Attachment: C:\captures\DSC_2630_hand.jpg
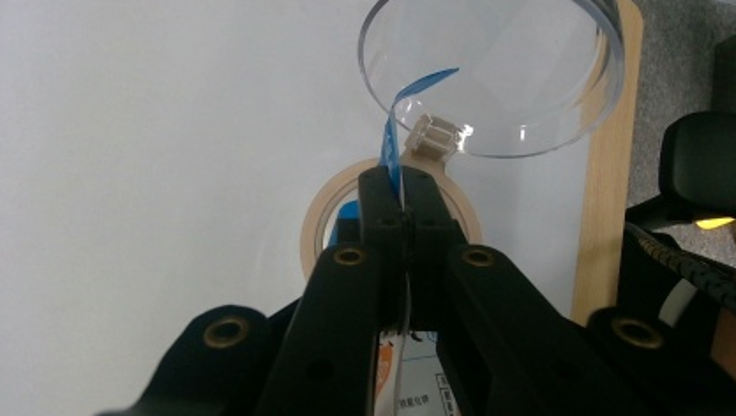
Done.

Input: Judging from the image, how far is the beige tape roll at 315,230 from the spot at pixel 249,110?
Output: Roughly 14.0 cm in a straight line.
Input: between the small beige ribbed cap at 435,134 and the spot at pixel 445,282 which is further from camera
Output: The small beige ribbed cap at 435,134 is further away.
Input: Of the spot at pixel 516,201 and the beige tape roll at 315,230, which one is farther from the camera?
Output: The farther one is the spot at pixel 516,201.
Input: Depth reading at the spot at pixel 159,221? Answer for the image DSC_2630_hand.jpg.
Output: The depth is 25.0 cm.
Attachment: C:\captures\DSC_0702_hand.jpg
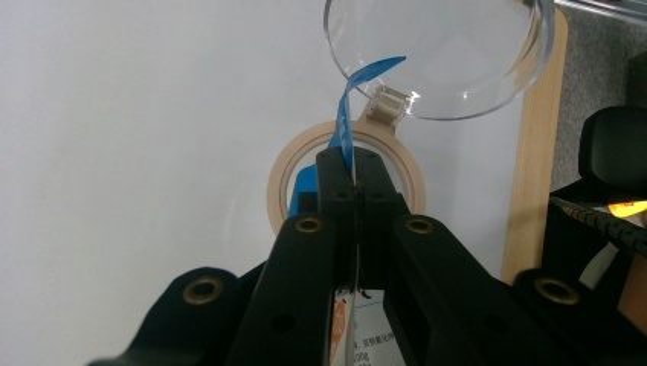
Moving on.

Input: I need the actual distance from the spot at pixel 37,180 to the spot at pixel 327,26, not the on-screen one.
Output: I get 24.9 cm.
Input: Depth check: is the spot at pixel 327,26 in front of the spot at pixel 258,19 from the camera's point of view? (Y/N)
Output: Y.
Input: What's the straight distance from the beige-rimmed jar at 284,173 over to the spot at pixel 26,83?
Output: Close to 24.1 cm.
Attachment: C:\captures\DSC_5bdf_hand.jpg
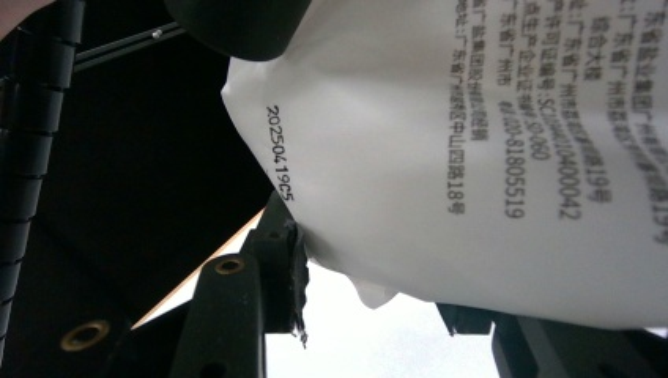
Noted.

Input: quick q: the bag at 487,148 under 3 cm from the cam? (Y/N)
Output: N.
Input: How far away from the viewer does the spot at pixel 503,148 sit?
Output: It's about 6.0 cm away.
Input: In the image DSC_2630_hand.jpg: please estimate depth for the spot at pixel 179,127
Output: I'd say 26.0 cm.
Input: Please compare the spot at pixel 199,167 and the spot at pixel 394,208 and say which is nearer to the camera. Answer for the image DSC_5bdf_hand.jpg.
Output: The spot at pixel 394,208 is closer.
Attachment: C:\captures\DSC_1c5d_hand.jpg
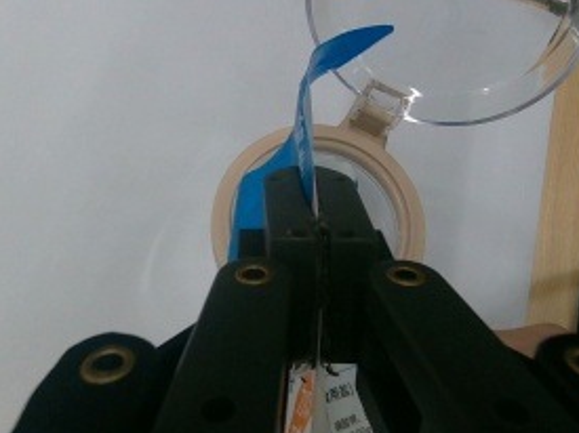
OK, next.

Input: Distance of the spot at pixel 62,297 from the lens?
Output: Roughly 23.7 cm.
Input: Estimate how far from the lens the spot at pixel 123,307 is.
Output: I'd say 24.0 cm.
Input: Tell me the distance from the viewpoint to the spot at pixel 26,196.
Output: It's roughly 24.8 cm from the lens.
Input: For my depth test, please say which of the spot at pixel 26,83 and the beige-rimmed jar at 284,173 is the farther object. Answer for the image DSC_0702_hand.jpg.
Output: The more distant is the spot at pixel 26,83.
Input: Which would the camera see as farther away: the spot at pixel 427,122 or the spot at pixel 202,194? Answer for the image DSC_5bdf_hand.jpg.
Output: The spot at pixel 202,194.
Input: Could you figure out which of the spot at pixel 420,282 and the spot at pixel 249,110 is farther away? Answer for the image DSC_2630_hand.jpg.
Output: The more distant is the spot at pixel 249,110.
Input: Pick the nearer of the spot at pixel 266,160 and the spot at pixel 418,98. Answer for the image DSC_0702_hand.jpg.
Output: Looks like the spot at pixel 418,98.
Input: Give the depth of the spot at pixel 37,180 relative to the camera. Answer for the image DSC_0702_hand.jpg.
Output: Close to 24.3 cm.
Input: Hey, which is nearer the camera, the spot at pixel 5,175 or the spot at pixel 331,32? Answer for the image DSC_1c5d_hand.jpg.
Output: The spot at pixel 331,32, by the look of it.
